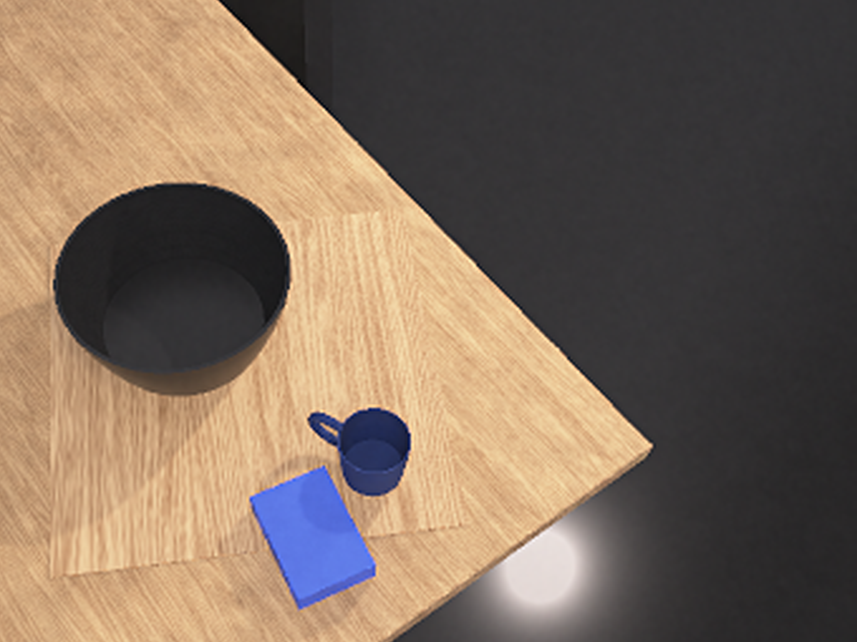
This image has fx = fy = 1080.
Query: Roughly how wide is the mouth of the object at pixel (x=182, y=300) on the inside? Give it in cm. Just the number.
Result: 22.9
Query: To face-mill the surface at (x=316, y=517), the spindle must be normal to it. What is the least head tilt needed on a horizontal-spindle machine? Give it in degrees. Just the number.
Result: 90
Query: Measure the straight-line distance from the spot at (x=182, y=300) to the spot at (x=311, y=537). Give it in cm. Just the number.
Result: 32.1
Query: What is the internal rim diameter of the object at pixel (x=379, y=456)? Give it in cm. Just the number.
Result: 6.8
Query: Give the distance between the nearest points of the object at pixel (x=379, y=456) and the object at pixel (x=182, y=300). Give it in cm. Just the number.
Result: 8.2
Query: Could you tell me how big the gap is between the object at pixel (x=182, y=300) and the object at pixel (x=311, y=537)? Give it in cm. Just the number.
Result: 12.3
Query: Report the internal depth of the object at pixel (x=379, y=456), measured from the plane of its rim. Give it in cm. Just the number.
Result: 5.6
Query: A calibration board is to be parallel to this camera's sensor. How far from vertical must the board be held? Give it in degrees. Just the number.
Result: 56
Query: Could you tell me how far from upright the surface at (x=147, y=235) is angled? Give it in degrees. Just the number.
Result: 19
